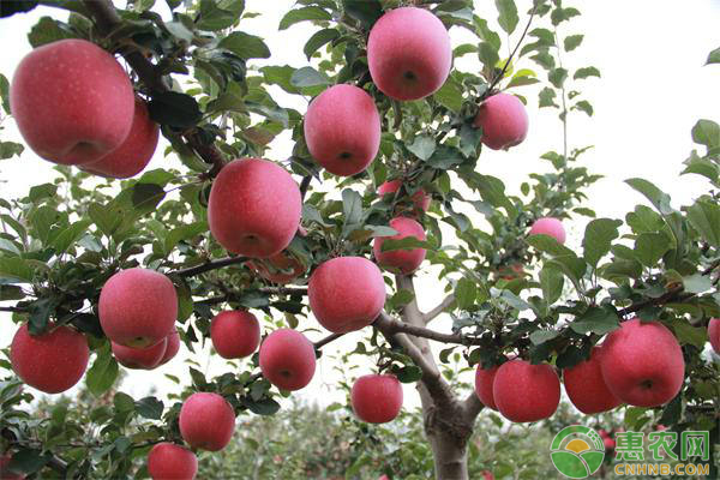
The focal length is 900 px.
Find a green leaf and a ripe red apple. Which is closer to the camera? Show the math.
Green leaf: at (174, 109), depth ~ 68.1 cm
Ripe red apple: at (71, 102), depth ~ 60.9 cm
Comparison: 60.9 < 68.1
Closer to the camera: ripe red apple
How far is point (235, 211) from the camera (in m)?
0.735
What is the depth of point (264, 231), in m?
0.741
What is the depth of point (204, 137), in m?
0.742
